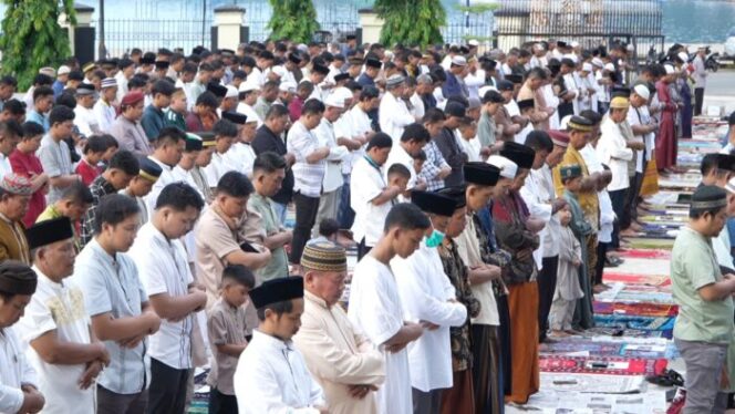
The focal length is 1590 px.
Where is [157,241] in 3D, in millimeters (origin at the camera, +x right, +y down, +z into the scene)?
(-1123, 187, 8523)

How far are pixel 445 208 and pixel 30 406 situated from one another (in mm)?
3166

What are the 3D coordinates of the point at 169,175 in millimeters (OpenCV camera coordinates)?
(-1356, -216, 10922)

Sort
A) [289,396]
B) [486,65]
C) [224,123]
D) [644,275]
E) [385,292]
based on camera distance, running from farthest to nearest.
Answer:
[486,65]
[644,275]
[224,123]
[385,292]
[289,396]

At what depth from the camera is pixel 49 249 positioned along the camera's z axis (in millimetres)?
7422

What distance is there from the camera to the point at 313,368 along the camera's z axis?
7668 millimetres

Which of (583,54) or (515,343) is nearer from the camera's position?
(515,343)

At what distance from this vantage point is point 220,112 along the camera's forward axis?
1588cm

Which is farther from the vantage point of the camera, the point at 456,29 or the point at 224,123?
the point at 456,29

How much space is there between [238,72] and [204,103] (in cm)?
509

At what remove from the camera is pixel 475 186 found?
10.2 m

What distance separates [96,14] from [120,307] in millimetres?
55756

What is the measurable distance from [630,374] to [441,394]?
296 cm

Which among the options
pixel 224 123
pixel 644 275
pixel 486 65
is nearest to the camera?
pixel 224 123

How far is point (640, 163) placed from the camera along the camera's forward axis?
1822 centimetres

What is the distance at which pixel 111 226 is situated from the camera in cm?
789

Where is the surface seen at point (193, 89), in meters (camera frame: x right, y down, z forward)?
(-2.04, -1.38, 18.59)

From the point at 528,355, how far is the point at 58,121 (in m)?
4.30

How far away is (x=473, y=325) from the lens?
33.1ft

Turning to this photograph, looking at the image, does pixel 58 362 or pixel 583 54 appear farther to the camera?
pixel 583 54

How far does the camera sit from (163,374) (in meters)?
8.66

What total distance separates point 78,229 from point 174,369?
1.55 meters

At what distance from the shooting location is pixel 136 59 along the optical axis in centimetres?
2227
